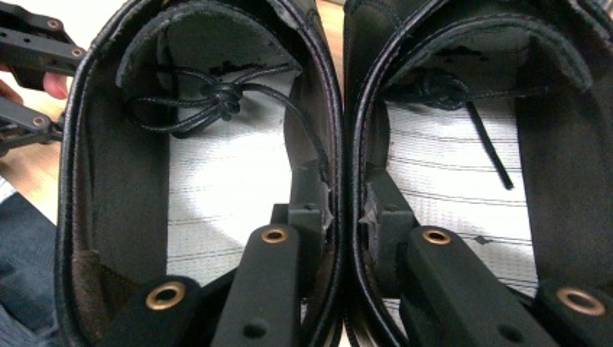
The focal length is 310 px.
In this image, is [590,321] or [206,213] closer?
[590,321]

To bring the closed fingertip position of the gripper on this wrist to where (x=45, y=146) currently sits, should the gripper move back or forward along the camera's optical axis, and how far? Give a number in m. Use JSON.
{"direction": "forward", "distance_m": 0.170}

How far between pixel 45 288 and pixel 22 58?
0.190m

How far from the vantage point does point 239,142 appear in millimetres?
231

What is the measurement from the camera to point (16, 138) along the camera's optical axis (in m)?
0.169

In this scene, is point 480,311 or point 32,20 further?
point 32,20

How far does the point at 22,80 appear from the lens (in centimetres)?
21.4

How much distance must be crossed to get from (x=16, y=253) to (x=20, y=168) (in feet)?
0.247

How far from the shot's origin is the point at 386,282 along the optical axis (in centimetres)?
8.3

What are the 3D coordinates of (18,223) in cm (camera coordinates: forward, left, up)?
(28.3, 26.1, -4.5)

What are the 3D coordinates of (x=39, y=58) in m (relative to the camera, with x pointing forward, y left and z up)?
(0.186, 0.158, 0.069)

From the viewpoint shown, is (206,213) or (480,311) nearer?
(480,311)

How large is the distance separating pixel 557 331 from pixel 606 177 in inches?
4.47

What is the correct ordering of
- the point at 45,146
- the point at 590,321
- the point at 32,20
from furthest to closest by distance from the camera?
the point at 45,146, the point at 32,20, the point at 590,321

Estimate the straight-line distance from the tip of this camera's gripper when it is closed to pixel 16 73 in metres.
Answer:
0.233

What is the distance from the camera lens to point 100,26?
32.7 cm

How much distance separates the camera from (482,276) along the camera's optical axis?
6.1cm

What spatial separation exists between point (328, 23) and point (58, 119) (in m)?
0.261

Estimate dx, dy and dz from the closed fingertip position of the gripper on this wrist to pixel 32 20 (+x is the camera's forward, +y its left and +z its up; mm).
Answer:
(74, 172, 100)

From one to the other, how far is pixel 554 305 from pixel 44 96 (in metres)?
0.398

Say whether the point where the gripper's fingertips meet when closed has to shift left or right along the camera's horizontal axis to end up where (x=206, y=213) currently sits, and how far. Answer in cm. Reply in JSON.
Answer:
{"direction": "left", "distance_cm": 7.7}

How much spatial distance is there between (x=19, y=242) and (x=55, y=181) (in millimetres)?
68

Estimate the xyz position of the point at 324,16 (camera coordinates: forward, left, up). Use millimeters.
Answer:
(267, -17, 135)

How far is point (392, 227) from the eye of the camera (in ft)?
0.261

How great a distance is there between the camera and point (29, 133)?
6.78 inches

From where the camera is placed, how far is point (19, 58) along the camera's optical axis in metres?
0.183

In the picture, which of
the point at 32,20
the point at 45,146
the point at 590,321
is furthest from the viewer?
the point at 45,146
